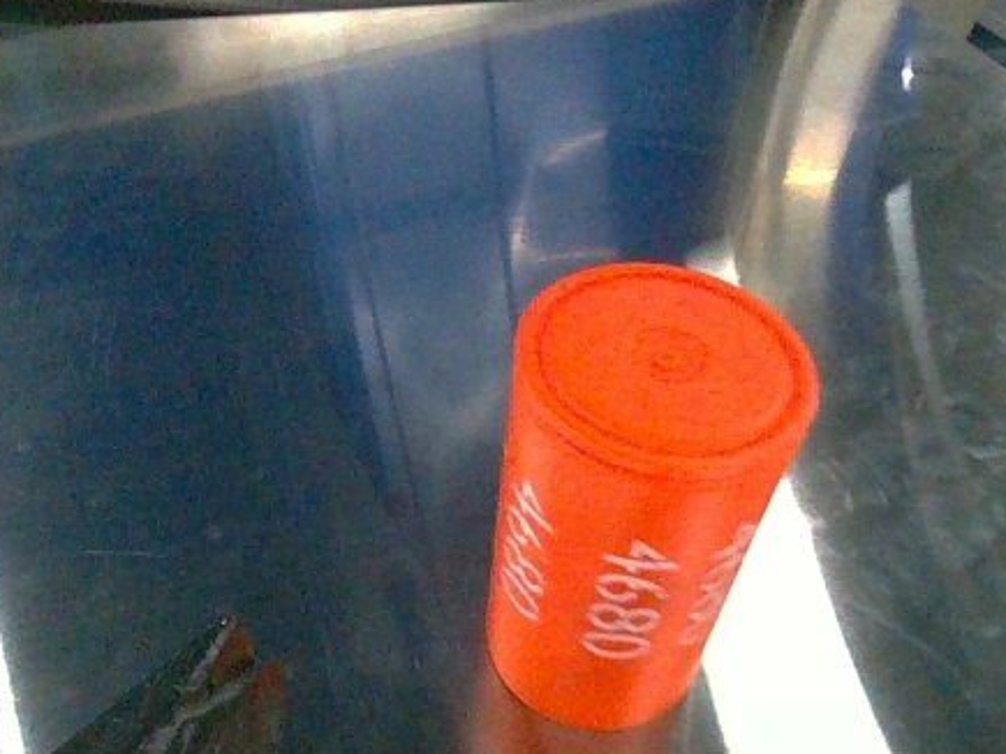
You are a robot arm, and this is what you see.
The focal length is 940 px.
Tell me how wide the big orange cylinder is.
Roughly 4.2 cm.
the depth at the big orange cylinder?
The depth is 14.5 cm.
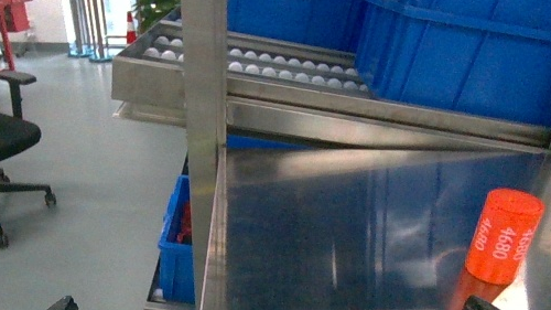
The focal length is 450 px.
the depth at the big orange cylinder?
The depth is 39.4 cm.
